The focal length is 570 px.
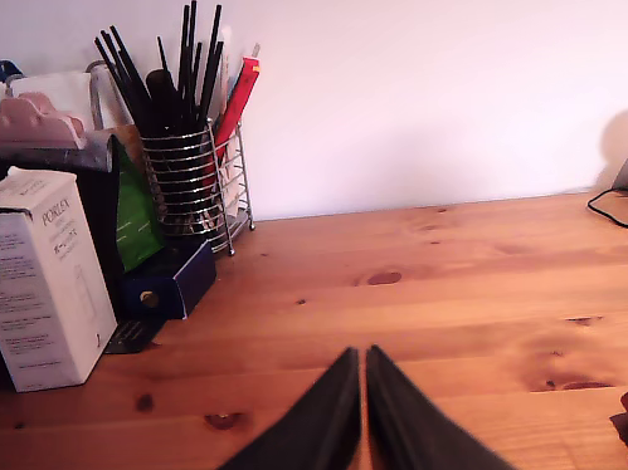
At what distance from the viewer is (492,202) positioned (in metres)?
0.756

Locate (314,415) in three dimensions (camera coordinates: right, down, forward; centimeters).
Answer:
(0.0, 3.1, 9.6)

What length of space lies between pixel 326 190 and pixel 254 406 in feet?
1.547

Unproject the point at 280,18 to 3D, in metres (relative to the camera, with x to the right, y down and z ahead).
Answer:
(-0.043, -0.281, 0.748)

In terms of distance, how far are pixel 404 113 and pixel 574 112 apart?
227 mm

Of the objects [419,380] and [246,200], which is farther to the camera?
[246,200]

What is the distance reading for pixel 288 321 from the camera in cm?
52.3

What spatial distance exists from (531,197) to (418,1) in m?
0.301

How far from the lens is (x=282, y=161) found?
825 millimetres

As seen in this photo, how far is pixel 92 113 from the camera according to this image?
0.718 metres

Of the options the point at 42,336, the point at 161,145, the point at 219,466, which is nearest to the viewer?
the point at 219,466

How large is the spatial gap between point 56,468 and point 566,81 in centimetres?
71.0

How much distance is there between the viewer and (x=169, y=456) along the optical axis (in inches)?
14.72

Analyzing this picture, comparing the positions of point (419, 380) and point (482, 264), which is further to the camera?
point (482, 264)

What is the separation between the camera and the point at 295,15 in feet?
2.441

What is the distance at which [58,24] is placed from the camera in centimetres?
77.9

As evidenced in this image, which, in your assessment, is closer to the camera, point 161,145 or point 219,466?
point 219,466

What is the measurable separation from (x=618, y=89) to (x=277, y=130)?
18.10 inches

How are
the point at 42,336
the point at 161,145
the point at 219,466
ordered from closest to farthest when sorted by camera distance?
the point at 219,466 → the point at 42,336 → the point at 161,145

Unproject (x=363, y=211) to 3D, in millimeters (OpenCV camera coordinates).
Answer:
(71, -34, 824)

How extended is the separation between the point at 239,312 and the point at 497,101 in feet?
1.499

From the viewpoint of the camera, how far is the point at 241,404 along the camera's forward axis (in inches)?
16.20

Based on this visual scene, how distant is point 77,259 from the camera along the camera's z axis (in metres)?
0.489
